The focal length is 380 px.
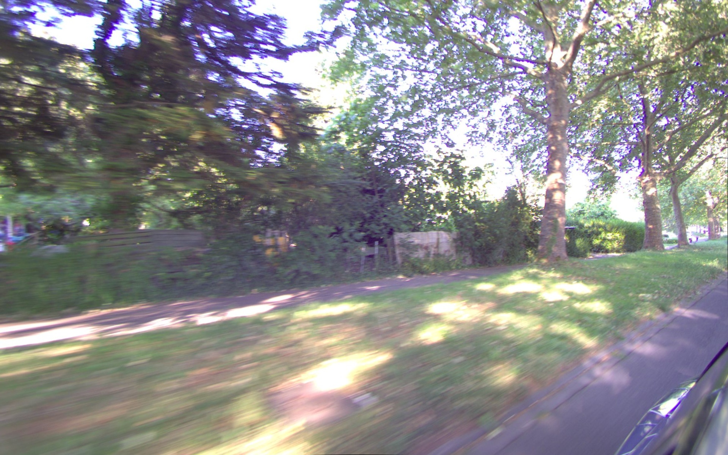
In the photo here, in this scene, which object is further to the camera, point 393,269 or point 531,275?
point 393,269

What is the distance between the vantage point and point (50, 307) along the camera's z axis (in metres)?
7.74

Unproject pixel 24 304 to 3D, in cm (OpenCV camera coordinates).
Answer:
(-684, 160, 769)

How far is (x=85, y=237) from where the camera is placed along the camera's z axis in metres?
9.17

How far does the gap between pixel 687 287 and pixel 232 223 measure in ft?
38.7

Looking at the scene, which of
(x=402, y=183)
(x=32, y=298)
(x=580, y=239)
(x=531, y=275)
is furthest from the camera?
(x=580, y=239)

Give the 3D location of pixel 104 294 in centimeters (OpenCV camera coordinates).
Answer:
(-564, 152, 834)

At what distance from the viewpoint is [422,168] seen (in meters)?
18.0

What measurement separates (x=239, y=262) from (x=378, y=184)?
987cm

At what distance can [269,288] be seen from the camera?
35.8 ft

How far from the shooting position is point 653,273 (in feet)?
33.9

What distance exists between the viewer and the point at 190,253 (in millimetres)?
10373

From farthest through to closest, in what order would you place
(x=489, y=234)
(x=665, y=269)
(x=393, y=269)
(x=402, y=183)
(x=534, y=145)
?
1. (x=534, y=145)
2. (x=402, y=183)
3. (x=489, y=234)
4. (x=393, y=269)
5. (x=665, y=269)

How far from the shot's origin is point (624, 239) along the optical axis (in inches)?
1305

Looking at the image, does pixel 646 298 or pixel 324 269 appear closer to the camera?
pixel 646 298

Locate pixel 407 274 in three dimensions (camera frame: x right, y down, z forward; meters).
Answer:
(1.84, 1.88, 14.39)

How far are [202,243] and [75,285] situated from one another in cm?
324

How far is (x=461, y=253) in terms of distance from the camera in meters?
18.0

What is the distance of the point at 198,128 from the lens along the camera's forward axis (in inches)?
272

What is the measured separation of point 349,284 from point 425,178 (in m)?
9.01

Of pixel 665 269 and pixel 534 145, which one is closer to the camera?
pixel 665 269

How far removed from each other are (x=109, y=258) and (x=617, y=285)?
11.4 m

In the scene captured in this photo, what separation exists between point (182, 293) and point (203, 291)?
515 mm
